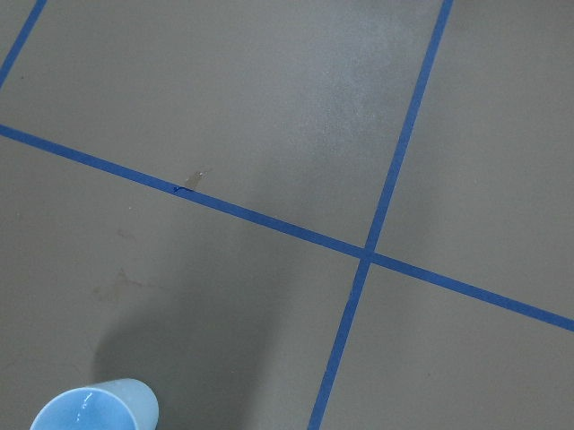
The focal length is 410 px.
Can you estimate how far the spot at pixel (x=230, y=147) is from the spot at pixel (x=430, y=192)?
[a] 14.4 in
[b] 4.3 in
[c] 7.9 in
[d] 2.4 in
c
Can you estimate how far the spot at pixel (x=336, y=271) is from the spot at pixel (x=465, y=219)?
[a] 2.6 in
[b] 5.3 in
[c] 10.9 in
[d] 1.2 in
b
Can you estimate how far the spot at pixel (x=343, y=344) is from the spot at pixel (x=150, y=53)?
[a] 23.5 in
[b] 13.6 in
b
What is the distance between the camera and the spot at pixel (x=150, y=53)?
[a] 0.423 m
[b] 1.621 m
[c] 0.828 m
a
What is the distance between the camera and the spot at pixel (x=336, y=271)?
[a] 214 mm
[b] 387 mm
b
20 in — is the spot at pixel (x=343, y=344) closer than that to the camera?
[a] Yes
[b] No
a
